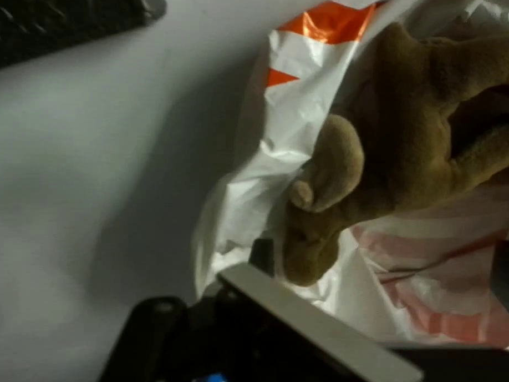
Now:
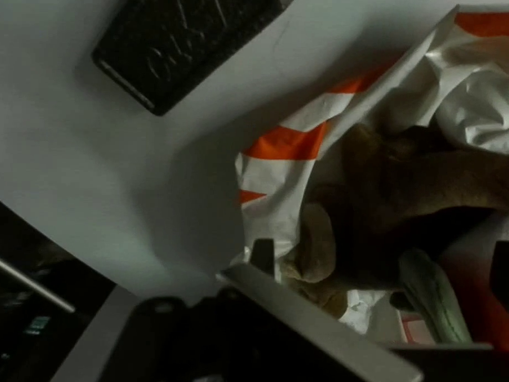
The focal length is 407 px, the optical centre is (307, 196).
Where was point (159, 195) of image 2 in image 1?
[78, 257]
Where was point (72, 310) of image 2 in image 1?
out of view
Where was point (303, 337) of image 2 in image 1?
on the gripper
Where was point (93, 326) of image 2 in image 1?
out of view
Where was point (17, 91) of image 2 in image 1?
out of view
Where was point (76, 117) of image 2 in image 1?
out of view
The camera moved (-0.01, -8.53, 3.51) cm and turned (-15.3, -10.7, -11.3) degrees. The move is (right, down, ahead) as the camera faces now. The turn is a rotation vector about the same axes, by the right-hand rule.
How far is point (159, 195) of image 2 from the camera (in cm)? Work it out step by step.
In image 1: (78, 257)
Lens distortion: small
With the camera's turn undone = (78, 257) rotated by (15.3, 10.7, 11.3) degrees = (171, 112)
Shift in y = 112 − 195 = -83 px
Pixels from centre = 112 − 196 = -84 px
Depth = (focal length × move down − pixels from centre × move ahead) ÷ shift = (407 × (-8.53) − (-84) × 3.51) ÷ (-83) = (-3471.71 − (-294.84)) ÷ (-83) = -3176.87 ÷ (-83) = 38.3 cm
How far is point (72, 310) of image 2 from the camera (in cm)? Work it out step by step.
In image 1: out of view, so can't triangulate
Depth ≈ 140.8 cm
